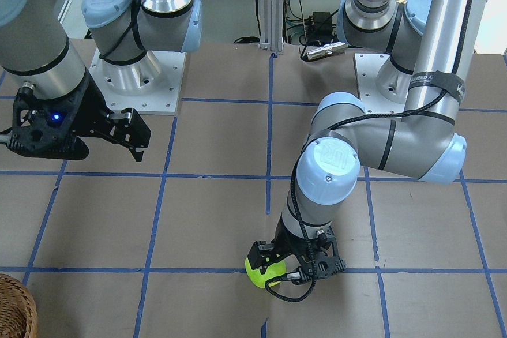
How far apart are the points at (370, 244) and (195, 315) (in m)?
0.402
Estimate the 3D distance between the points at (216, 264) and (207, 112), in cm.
43.3
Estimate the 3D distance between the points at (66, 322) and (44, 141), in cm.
47.1
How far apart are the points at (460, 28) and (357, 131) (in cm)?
19.4
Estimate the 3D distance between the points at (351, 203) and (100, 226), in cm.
56.7
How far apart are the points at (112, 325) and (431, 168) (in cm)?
65.5
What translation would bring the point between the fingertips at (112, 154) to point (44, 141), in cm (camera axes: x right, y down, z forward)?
0.7, 1.1, -17.9
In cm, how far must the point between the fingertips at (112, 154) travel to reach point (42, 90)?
19.3
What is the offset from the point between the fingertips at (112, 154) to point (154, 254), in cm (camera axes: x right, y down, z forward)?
-1.6, 18.2, 22.9
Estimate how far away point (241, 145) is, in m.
1.019
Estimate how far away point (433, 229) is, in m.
0.922
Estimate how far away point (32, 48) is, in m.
0.402
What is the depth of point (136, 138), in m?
0.564
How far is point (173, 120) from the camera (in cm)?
104.7
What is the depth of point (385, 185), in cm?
97.7
